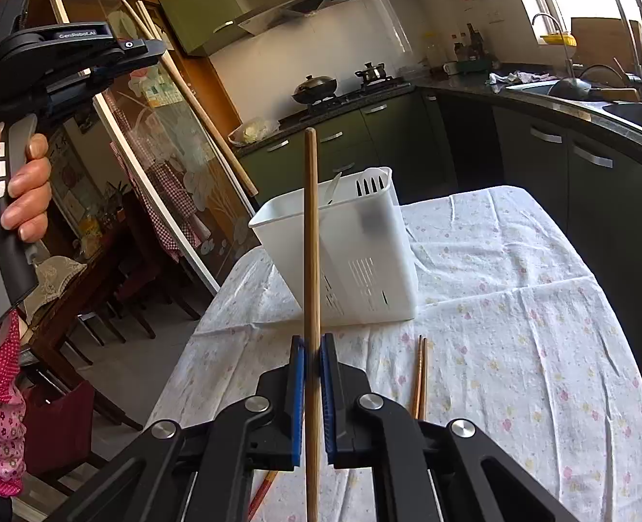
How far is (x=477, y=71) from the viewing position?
1.340 meters

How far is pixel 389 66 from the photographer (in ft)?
6.261

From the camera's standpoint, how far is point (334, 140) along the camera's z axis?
1.760 metres

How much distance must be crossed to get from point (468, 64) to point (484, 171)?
83.4 centimetres

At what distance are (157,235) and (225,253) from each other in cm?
42.0

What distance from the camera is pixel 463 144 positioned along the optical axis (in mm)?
1261

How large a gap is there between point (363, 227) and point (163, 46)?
0.774 ft

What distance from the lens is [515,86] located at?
2.454ft

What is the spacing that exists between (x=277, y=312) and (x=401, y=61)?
229.4 centimetres

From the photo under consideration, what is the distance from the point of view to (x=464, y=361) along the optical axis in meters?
0.250

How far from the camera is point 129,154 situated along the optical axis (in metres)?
0.934

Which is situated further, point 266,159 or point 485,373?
point 266,159

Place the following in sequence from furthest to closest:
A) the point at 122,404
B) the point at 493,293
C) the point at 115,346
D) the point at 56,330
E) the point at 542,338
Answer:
1. the point at 115,346
2. the point at 122,404
3. the point at 56,330
4. the point at 493,293
5. the point at 542,338

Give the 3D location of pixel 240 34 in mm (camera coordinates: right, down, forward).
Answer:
(-570, -1695, 1679)

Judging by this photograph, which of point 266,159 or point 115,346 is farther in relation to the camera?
point 115,346

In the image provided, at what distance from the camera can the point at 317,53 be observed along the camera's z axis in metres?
1.873

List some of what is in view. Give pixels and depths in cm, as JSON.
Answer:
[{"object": "caddy", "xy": [358, 255], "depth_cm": 27.8}, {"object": "flowered tablecloth", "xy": [526, 342], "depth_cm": 23.0}]

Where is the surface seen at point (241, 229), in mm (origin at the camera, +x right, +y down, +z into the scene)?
(-482, -197, 1771)
